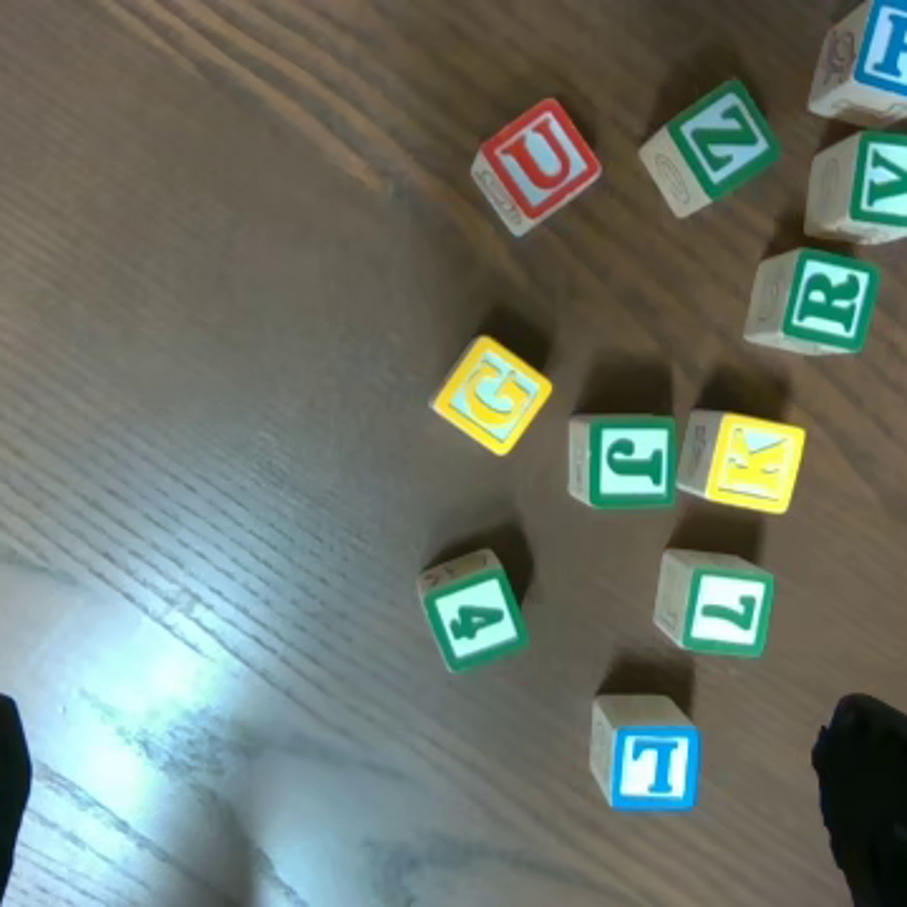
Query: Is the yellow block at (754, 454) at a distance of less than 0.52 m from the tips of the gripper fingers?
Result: Yes
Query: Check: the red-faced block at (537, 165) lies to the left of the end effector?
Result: No
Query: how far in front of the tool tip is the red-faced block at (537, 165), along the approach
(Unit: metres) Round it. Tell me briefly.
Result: 0.21 m.
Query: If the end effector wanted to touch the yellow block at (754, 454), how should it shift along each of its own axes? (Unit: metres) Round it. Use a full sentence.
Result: Move the gripper 0.11 m right, 0.05 m down and 0.18 m forward.
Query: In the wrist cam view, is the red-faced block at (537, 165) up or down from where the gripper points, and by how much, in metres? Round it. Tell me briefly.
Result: Target offset 0.04 m up.
